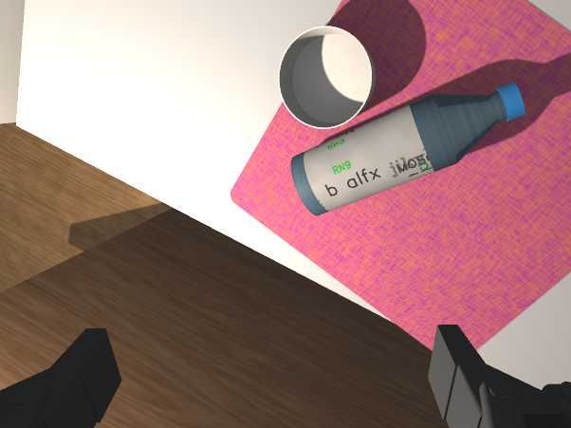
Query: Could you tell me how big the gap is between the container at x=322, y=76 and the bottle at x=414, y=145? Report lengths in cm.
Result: 0.8 centimetres
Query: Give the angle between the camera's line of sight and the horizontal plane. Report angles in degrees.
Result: 64°
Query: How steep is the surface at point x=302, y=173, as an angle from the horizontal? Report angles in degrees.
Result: 30°
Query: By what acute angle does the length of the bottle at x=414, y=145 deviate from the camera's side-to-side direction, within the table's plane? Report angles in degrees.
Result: 26°
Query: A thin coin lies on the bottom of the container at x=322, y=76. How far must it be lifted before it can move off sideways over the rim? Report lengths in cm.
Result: 3.9 centimetres
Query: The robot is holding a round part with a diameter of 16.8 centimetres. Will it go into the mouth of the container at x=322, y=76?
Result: No
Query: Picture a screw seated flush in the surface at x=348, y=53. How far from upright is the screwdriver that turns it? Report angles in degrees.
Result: 0°
